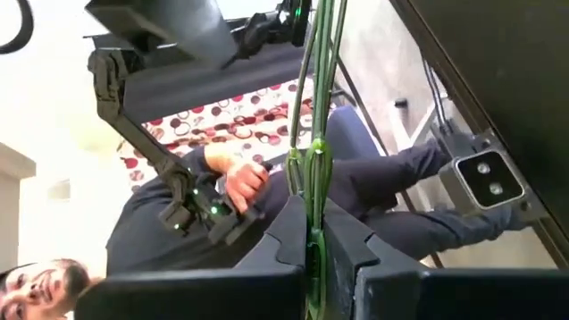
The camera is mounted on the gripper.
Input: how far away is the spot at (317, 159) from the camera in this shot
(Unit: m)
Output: The depth is 0.091 m.
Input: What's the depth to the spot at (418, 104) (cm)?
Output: I'd estimate 153.7 cm.
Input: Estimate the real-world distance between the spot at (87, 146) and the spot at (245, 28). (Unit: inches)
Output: About 103.6 in.
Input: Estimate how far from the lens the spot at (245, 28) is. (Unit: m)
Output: Close to 0.571 m.
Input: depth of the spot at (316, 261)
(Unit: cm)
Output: 9.0 cm, roughly.
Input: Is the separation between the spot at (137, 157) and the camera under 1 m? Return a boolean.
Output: False
